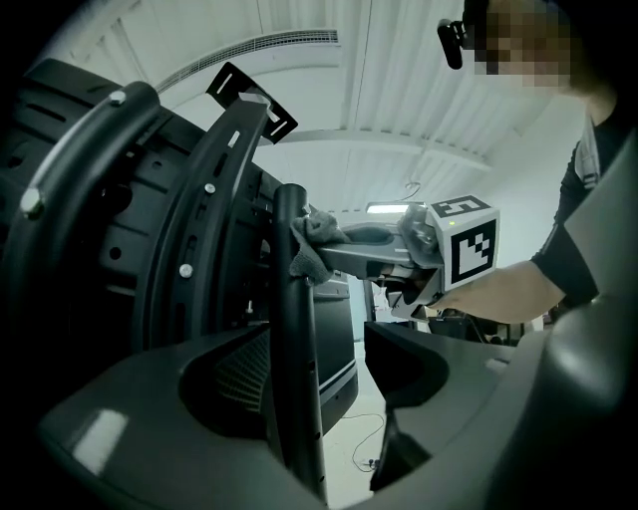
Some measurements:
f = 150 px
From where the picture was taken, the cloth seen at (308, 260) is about 6.2 in away.
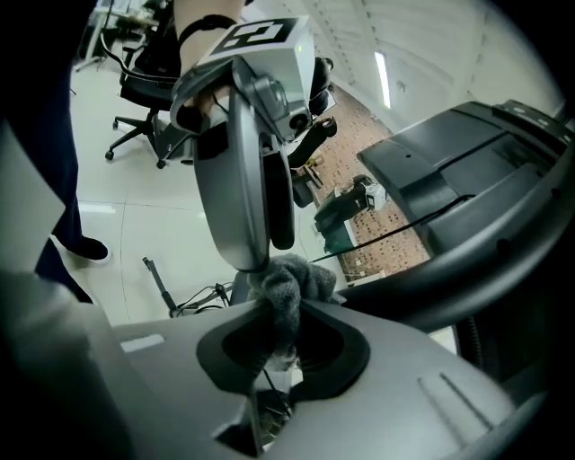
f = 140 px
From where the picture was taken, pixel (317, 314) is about 3.1 in away.
